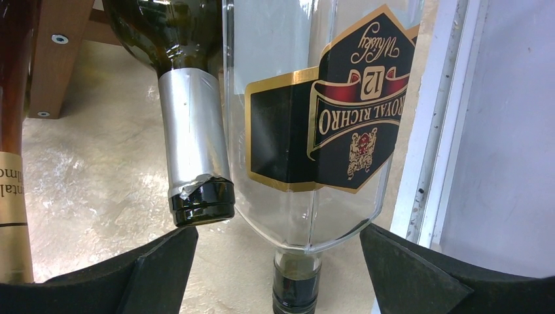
Query: Measured horizontally, which side edge of the photo is a longer distance from the bottle at (166, 29): right or left?
Result: right
Query: In a mirrored copy of this image, which would be further left, the label at (324, 109) or the bottle at (166, 29)?
Result: the label
